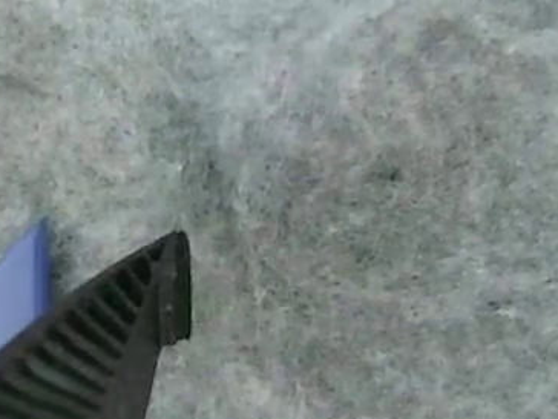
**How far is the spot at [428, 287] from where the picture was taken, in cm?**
14.6 cm.

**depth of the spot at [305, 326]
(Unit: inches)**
5.6 in from the camera.

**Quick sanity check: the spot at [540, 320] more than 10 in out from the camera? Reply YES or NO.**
NO

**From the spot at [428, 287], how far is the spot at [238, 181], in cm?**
4.4 cm

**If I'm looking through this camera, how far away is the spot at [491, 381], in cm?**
The depth is 15.1 cm.

